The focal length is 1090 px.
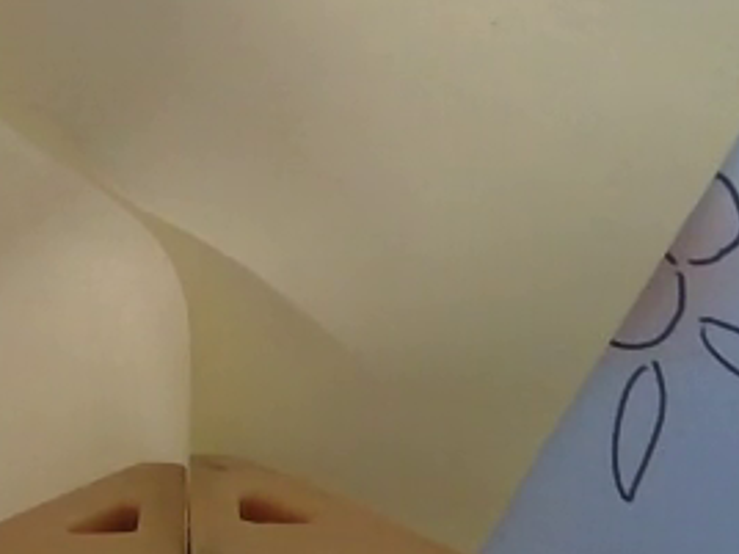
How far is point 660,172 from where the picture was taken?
92mm

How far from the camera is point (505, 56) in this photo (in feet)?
0.302

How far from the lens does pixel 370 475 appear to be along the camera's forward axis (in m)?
0.097

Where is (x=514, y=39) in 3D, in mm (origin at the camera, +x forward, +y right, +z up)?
(92, 12, 20)

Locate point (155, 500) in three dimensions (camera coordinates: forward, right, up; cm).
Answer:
(8.5, -1.6, -1.7)

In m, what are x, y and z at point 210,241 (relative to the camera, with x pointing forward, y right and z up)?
(0.096, -0.014, 0.003)

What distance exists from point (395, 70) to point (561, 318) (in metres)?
0.025

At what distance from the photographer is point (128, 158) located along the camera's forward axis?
3.76 inches

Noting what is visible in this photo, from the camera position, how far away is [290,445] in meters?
0.097

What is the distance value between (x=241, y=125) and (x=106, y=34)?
0.59 inches

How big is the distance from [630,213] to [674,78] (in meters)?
0.011

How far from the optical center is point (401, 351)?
0.314 ft

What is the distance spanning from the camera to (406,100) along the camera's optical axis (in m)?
0.093

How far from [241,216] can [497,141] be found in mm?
23

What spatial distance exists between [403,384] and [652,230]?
0.024 meters

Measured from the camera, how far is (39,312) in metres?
0.098

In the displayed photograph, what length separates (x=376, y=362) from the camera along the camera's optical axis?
9.6 cm
